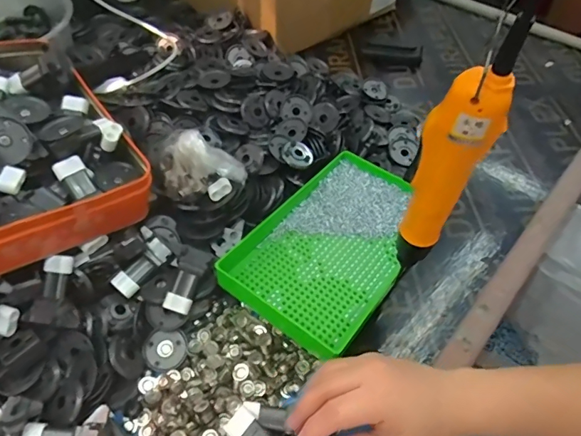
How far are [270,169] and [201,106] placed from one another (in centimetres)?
12.0

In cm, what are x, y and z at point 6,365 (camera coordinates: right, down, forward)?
(-24.0, 12.4, 38.1)

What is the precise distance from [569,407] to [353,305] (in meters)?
0.20

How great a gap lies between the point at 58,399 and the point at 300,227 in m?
0.29

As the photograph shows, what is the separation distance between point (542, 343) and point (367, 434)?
73.0 centimetres

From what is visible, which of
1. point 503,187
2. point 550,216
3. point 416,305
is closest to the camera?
point 416,305

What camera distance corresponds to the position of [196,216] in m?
0.48

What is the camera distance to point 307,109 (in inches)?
23.76

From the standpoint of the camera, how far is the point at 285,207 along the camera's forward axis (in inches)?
20.60

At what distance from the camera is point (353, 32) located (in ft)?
2.73

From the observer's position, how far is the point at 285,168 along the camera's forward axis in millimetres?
547

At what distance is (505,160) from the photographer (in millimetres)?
647

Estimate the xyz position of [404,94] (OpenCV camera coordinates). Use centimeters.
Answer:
(18.3, -19.8, 72.2)

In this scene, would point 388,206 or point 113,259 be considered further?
point 388,206

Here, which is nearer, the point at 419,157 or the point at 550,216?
the point at 419,157

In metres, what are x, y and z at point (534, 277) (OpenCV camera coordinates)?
(0.413, 0.101, 0.764)

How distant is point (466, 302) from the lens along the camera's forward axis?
1.611ft

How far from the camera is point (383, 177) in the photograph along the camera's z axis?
56.5cm

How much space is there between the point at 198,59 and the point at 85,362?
449mm

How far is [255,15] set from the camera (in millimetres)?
746

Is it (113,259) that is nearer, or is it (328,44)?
(113,259)

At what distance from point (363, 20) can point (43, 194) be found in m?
0.66

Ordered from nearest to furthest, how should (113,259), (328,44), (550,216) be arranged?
1. (113,259)
2. (550,216)
3. (328,44)
